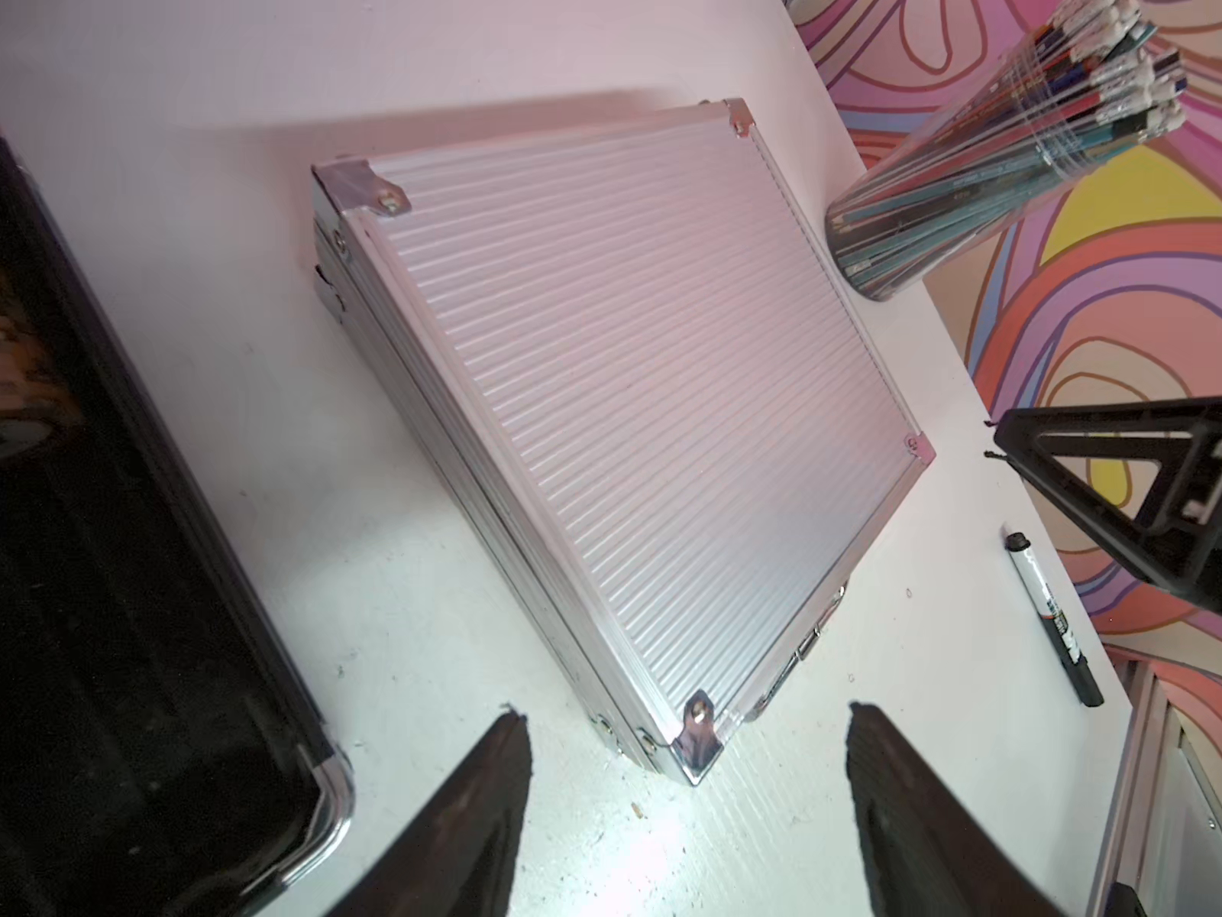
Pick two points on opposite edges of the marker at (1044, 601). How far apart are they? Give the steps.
Physical span ≈ 14.6 cm
Endpoints: (1012, 533), (1095, 706)
Span in the image = √((1095 − 1012)² + (706 − 533)²) = 192 px
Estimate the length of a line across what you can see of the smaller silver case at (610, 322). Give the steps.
Physical span ≈ 20.6 cm
Endpoints: (494, 141), (814, 640)
Span in the image = √((814 − 494)² + (640 − 141)²) = 593 px
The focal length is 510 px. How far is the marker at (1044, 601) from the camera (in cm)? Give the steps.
Depth = focal length × physical span ÷ span in the image = 510 × 14.6 ÷ 192 = 38.8 cm
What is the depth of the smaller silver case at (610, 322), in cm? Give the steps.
Depth = focal length × physical span ÷ span in the image = 510 × 20.6 ÷ 593 = 17.7 cm
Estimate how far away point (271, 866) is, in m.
0.119
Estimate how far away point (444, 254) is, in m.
0.159
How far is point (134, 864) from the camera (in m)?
0.126
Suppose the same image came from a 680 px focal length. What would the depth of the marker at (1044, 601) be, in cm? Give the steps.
Depth = focal length × physical span ÷ span in the image = 680 × 14.6 ÷ 192 = 51.7 cm
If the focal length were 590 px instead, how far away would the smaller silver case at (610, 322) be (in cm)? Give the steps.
Depth = focal length × physical span ÷ span in the image = 590 × 20.6 ÷ 593 = 20.5 cm
